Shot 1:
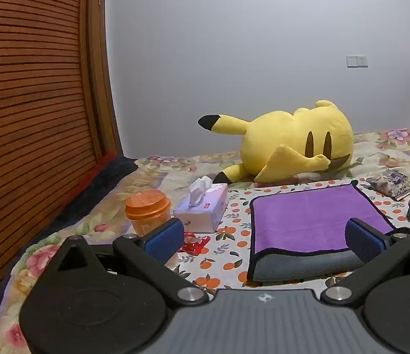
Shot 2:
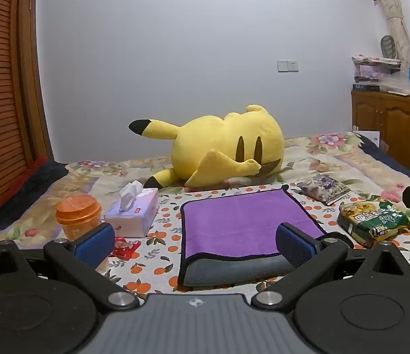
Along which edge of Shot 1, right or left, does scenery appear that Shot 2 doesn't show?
left
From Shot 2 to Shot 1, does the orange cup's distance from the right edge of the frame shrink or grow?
shrink
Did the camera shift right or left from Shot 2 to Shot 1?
left
